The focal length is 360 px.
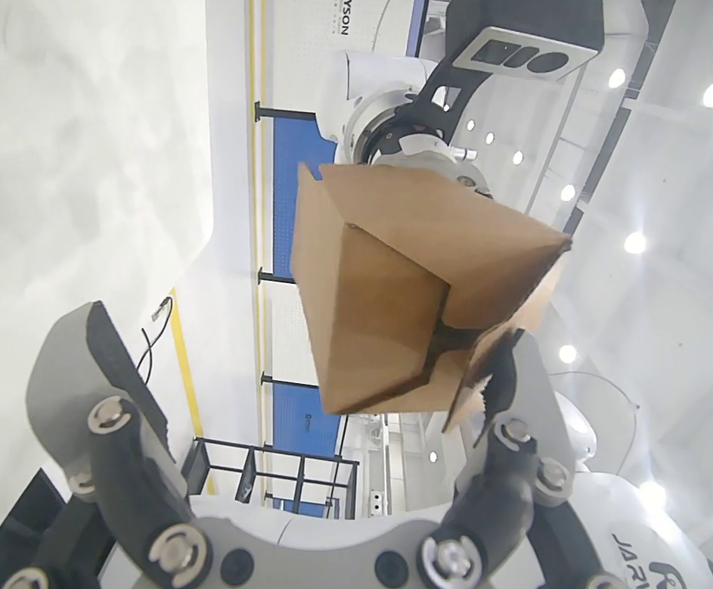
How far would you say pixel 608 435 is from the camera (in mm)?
3970

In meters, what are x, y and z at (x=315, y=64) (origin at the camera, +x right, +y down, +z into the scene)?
(-0.289, -1.635, 2.596)

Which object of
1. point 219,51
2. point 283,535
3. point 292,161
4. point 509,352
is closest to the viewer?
point 509,352

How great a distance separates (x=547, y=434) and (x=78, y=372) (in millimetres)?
115

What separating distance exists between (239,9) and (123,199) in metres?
2.569

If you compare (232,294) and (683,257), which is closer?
(232,294)

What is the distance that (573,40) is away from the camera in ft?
0.566

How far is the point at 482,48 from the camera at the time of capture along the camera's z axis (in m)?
0.177

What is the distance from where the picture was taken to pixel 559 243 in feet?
0.373

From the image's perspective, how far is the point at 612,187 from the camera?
4.273 metres

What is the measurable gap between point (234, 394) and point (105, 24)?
318.3 cm

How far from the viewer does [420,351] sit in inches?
4.67

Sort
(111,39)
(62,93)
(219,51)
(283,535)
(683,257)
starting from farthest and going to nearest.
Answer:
(683,257), (219,51), (283,535), (111,39), (62,93)

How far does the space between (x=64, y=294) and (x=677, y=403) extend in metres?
4.681

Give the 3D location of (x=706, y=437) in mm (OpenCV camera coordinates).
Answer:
(3103, 1258, 3225)

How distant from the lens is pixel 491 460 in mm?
78

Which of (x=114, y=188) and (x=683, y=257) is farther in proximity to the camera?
(x=683, y=257)

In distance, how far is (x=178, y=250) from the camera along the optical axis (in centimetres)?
49.4

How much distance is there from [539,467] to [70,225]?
1.152ft

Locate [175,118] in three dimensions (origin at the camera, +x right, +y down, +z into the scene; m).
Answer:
(-0.223, -0.218, 0.430)

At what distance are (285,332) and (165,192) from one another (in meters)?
3.597

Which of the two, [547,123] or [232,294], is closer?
[232,294]

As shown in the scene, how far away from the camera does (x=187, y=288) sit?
1.901m
